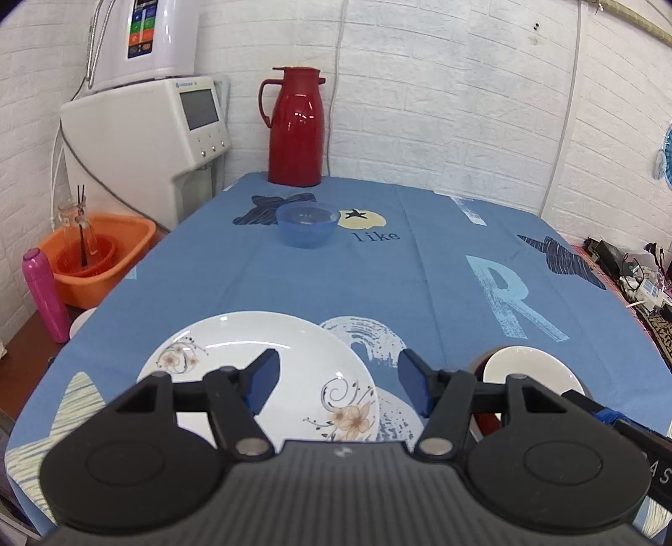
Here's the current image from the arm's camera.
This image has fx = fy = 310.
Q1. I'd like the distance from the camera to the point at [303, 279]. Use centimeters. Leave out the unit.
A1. 40.7

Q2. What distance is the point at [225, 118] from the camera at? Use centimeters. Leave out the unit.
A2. 73.7

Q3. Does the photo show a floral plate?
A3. Yes

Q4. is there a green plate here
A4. No

